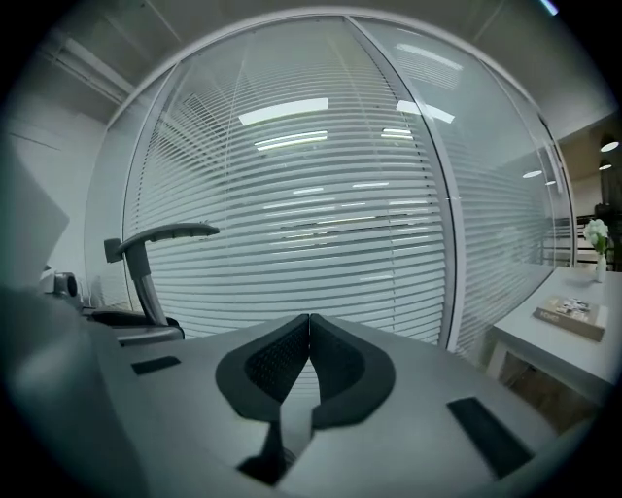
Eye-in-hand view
[INFO] point (x=302, y=340) z distance from camera: 0.09 m
[INFO] point (x=331, y=122) / point (x=356, y=178) distance: 0.15 m
[INFO] Distance (point (x=298, y=161), point (x=293, y=230)): 0.15 m
